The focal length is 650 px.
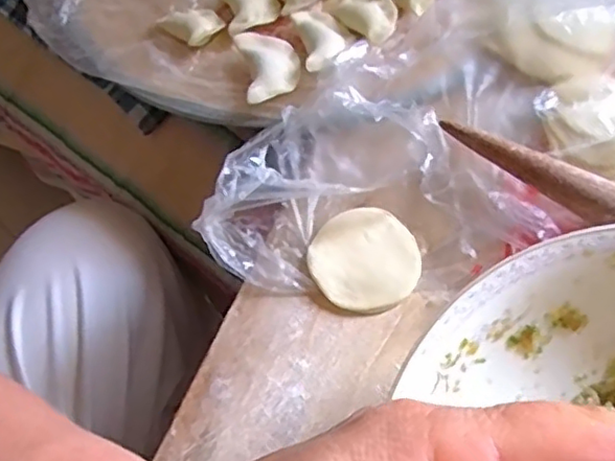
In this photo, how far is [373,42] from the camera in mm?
390

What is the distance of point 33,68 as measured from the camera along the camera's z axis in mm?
612

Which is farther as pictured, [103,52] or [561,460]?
[103,52]

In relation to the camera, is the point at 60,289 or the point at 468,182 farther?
the point at 60,289

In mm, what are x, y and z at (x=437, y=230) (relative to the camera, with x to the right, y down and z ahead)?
(68, 0, 339)

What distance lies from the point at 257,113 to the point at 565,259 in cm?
20.2

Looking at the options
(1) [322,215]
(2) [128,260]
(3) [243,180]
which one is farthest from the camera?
(2) [128,260]

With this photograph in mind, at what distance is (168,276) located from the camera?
507mm

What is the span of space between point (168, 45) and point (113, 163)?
168mm

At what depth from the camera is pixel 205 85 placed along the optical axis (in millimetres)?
408

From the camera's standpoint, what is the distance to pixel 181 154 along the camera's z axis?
0.535m

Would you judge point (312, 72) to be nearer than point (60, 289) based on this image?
Yes

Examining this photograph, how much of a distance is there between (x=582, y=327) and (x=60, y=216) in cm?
34.9

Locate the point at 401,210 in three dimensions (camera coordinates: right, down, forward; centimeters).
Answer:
(5.0, -1.1, 34.7)

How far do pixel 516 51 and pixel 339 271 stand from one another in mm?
170

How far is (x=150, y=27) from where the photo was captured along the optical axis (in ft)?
1.439

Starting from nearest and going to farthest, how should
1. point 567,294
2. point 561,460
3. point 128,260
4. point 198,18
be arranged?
point 561,460, point 567,294, point 198,18, point 128,260

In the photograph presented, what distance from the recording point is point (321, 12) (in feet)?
1.364

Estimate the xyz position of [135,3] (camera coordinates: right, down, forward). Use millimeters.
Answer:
(-124, -163, 458)

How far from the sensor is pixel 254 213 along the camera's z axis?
0.355 meters

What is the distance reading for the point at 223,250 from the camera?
33.4cm

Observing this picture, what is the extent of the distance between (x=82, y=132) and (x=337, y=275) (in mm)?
352

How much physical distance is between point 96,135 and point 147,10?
154mm
